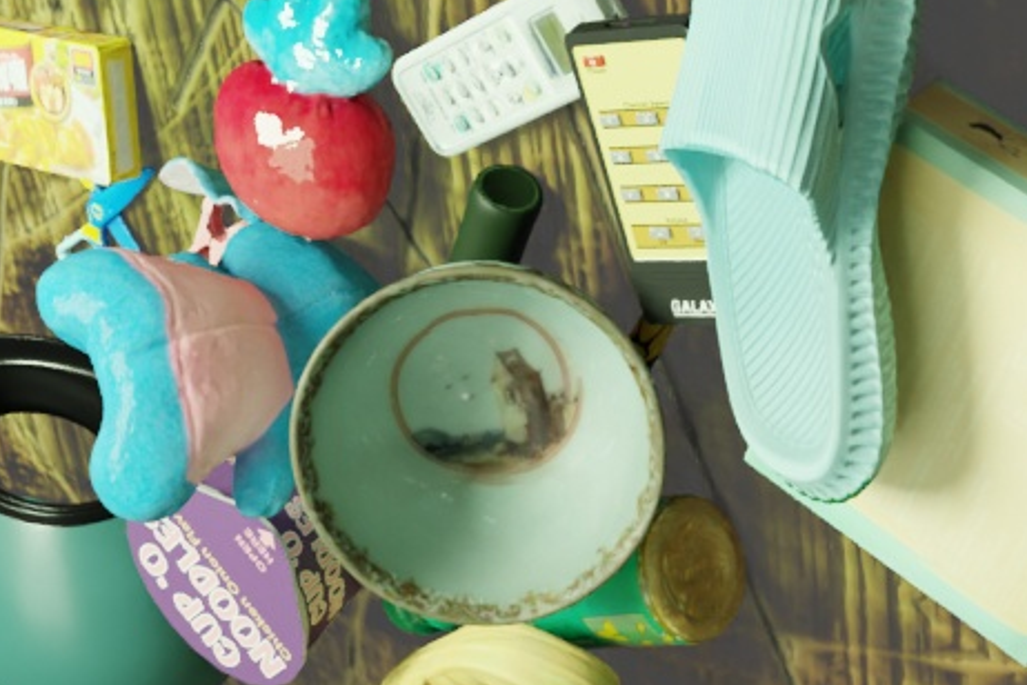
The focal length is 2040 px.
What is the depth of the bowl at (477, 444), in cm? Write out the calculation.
Endpoints: (288, 439), (664, 439)
True size: about 16.5 cm
Apparent size = 664 - 288 = 376 px
Depth = focal length * true size / apparent size = 2040 * 16.5 / 376 = 89.5 cm
